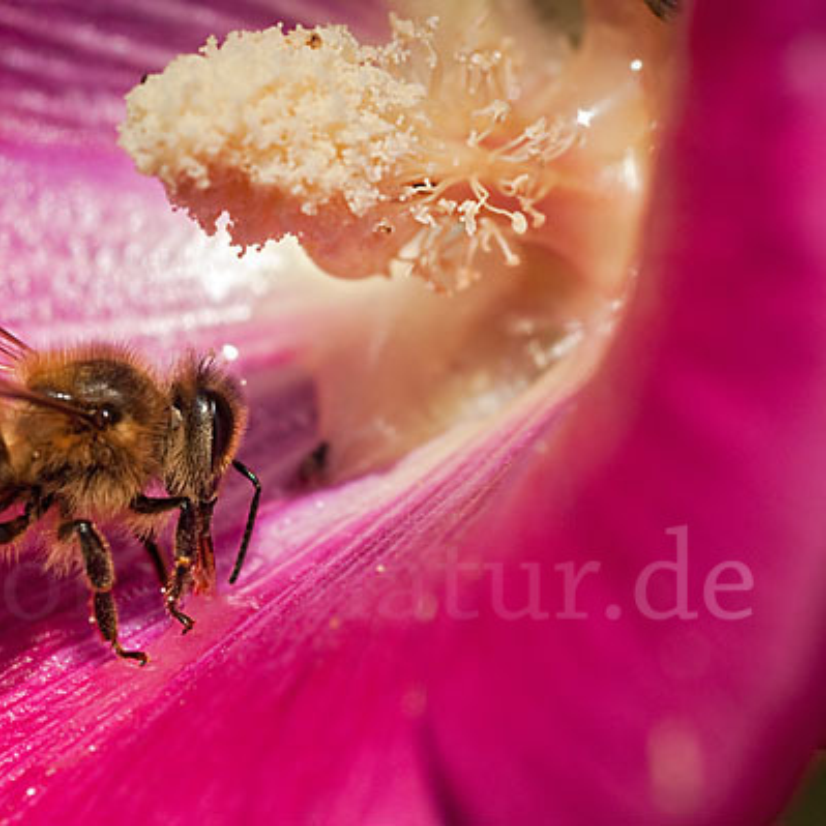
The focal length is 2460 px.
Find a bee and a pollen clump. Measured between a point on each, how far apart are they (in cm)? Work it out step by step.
Bee: at (13, 462), depth ≈ 6.3 cm
Pollen clump: at (357, 145), depth ≈ 6.6 cm
Difference in the image plane ≈ 1.2 cm
Depth difference = 6.6 − 6.3 = 0.3 cm
Total distance = √(difference in the image plane² + depth difference²) = √(1.2² + 0.3²) = 1.2 cm
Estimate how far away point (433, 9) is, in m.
0.073
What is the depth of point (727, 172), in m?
0.050
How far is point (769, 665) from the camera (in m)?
0.047
